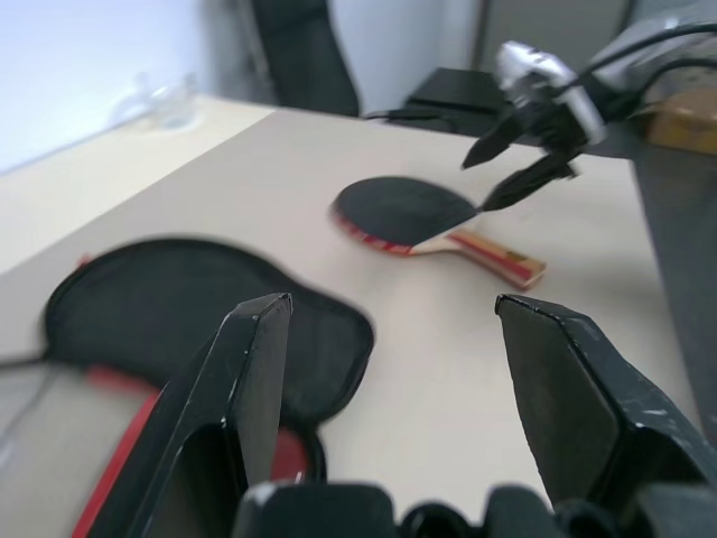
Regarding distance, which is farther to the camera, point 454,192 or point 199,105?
point 199,105

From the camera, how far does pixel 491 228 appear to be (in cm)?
47.4

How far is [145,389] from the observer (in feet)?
0.971

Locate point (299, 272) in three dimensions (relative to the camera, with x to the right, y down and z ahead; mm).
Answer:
(-54, 1, 411)

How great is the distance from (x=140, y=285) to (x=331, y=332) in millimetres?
171

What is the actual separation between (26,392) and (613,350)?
0.357 metres

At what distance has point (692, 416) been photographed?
11.77 inches

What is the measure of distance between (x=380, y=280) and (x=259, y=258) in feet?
0.372

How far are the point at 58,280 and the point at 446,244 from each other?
0.359m

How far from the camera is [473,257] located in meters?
0.430

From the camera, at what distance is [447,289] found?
15.60 inches

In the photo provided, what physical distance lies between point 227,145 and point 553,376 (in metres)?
0.658

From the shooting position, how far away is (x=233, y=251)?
16.37 inches

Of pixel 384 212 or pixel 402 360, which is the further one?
pixel 384 212

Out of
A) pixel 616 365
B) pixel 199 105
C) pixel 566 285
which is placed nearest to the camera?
pixel 616 365

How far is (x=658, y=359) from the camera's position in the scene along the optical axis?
0.339 metres

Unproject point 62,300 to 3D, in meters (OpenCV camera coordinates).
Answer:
(-0.240, 0.023, 0.355)

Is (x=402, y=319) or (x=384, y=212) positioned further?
(x=384, y=212)

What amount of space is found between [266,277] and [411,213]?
7.32 inches

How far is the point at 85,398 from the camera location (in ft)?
0.968

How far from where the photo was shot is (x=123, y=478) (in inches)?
2.32

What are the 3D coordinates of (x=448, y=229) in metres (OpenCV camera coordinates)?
(0.094, -0.045, 0.463)

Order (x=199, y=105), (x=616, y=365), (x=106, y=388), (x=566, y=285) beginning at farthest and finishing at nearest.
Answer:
(x=199, y=105), (x=566, y=285), (x=106, y=388), (x=616, y=365)
